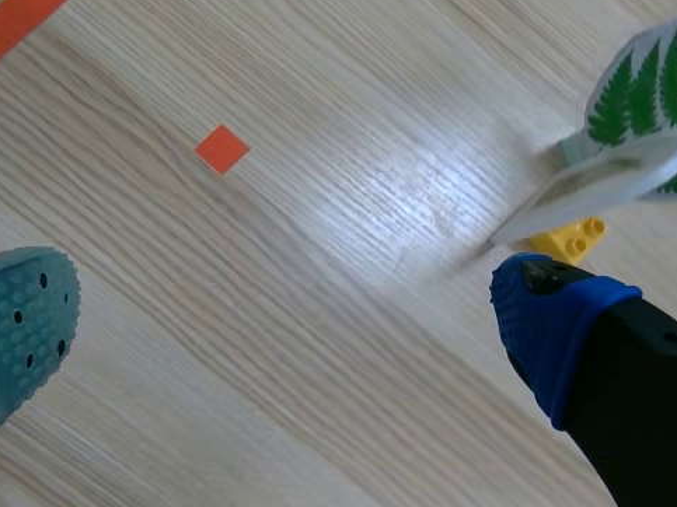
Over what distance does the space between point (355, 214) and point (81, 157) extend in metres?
0.137

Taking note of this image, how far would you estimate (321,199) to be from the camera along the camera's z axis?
0.933 ft

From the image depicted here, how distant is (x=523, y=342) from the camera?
4.12 inches

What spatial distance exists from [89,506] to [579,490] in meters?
0.245

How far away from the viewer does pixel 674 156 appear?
0.201 metres

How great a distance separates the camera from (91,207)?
25.8 cm

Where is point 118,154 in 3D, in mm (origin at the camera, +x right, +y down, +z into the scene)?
(-107, -48, 265)

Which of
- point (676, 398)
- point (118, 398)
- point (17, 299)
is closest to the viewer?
point (676, 398)

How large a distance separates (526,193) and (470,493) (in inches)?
6.52

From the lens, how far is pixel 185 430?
0.252 metres

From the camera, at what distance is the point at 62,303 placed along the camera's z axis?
0.107 meters

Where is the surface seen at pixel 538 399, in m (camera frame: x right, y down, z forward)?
(0.038, 0.028, 0.103)

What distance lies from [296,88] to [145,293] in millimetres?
131

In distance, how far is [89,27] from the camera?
0.890 feet

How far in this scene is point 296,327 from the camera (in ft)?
0.888

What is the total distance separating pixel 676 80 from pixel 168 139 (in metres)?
0.241

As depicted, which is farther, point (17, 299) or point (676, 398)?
point (17, 299)

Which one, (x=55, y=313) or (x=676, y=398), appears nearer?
(x=676, y=398)

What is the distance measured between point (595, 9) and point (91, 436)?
1.232 feet

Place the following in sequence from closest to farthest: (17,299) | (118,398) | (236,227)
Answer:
(17,299) < (118,398) < (236,227)

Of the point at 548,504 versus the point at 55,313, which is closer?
the point at 55,313

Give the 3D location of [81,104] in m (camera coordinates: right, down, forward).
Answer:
(-0.125, -0.073, 0.265)

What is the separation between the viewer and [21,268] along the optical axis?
0.310 feet
